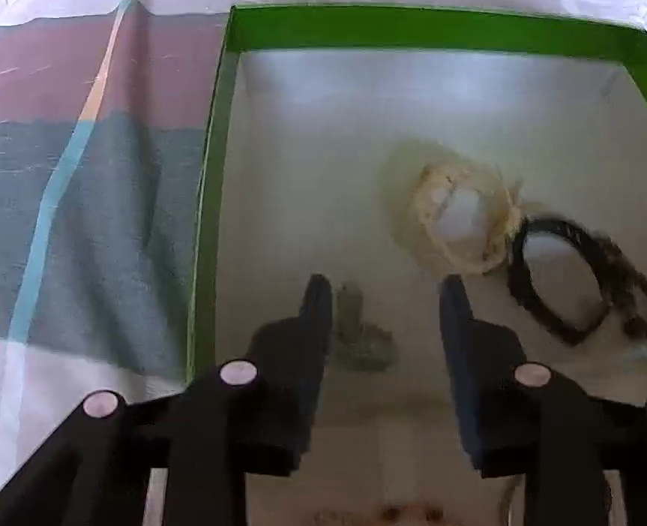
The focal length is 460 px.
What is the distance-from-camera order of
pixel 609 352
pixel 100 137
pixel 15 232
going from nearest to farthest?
pixel 609 352, pixel 15 232, pixel 100 137

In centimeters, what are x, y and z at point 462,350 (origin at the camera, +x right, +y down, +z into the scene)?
(2.7, 1.8, 8.9)

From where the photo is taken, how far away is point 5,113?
0.283m

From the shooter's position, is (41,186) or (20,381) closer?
(20,381)

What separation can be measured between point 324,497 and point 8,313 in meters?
0.197

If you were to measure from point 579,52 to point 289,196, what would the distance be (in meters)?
0.216

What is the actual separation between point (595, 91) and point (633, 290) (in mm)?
159

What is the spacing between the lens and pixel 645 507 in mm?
51

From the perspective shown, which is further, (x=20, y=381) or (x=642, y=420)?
(x=20, y=381)

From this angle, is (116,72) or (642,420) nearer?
(642,420)

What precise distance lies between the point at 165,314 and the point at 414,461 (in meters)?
0.140

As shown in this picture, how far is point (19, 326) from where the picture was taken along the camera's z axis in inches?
8.71

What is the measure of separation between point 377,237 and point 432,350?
68mm

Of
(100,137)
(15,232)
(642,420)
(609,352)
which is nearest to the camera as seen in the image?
(642,420)

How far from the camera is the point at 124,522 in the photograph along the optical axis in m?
0.062

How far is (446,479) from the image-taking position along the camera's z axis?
0.645 feet

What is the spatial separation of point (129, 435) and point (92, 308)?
0.586 ft

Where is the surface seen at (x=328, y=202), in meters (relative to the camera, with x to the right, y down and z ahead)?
(0.003, -0.034, 0.256)

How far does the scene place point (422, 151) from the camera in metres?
0.270

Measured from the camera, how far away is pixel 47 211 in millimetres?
250

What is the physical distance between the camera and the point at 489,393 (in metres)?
0.078

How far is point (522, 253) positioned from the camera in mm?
225

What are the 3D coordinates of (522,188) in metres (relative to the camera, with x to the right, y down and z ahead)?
(0.121, -0.043, 0.260)
